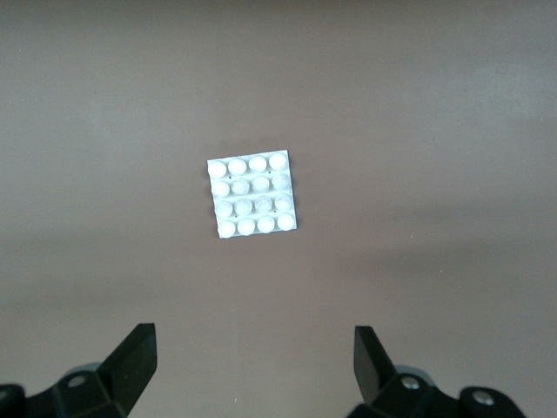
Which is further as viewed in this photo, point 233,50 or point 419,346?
point 419,346

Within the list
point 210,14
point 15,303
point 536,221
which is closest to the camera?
point 210,14

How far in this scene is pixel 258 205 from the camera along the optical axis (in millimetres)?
535

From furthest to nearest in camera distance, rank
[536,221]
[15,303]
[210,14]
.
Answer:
[15,303], [536,221], [210,14]

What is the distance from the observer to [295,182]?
54.1cm

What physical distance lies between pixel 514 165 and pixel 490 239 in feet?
0.400

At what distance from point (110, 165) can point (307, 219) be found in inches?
12.97

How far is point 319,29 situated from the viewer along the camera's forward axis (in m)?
0.502

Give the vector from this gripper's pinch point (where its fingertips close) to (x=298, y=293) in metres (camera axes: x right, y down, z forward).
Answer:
(0.042, 0.081, 0.405)

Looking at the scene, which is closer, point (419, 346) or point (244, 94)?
point (244, 94)

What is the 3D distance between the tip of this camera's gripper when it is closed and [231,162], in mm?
385

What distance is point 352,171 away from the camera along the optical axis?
21.08 inches

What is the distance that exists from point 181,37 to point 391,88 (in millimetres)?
329

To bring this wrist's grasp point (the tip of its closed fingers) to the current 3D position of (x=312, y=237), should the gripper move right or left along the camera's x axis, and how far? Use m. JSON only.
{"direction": "right", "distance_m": 0.062}

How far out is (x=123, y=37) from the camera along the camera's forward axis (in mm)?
509

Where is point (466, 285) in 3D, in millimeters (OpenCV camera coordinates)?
(310, 125, 560)

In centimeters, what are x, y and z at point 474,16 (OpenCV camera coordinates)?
(28.8, -28.8, 49.5)

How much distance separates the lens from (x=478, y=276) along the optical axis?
21.92 inches

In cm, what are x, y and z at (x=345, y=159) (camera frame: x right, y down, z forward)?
(10.3, -8.0, 53.3)

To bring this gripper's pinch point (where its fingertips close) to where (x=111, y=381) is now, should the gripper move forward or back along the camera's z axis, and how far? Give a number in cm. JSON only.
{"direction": "back", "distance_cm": 5.1}

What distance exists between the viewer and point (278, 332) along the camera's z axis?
1.903 ft

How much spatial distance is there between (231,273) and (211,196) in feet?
0.440

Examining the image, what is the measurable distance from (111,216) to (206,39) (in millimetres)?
320

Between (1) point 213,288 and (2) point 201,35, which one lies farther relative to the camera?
(1) point 213,288

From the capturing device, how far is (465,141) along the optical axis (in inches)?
20.61

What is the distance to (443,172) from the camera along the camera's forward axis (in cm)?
53.2

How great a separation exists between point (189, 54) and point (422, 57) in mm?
354
